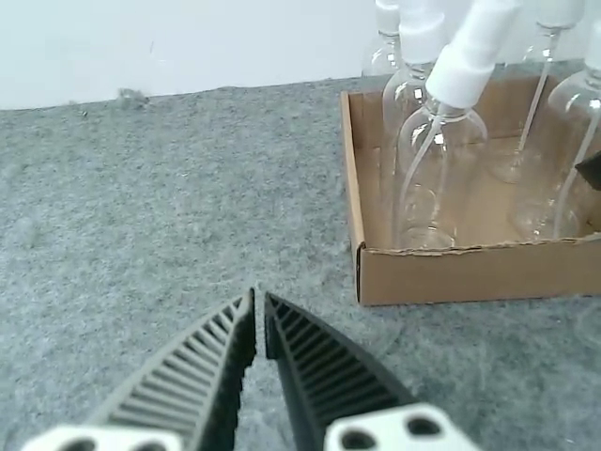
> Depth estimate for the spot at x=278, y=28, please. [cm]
About 43.0 cm
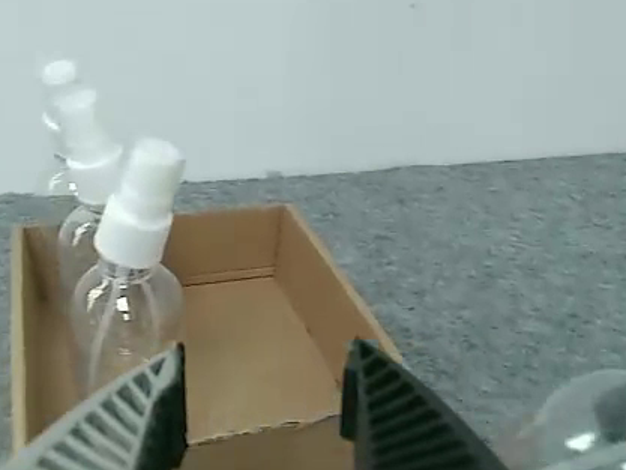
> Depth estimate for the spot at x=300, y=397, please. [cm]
About 33.8 cm
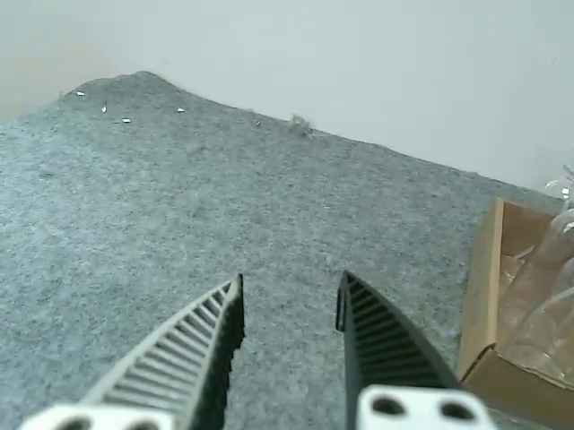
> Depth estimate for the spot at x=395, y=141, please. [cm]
About 50.0 cm
